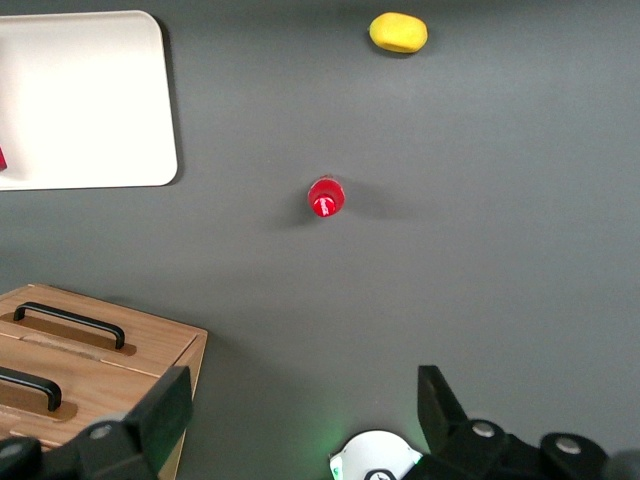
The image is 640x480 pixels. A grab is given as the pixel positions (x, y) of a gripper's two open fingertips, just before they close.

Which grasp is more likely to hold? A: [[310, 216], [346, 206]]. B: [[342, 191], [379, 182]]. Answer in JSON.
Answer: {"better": "A", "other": "misses"}

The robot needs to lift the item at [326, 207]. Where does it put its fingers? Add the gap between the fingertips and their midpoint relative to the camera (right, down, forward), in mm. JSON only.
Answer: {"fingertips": [[295, 206], [351, 193]], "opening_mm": 74, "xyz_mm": [-2, -51, 493]}

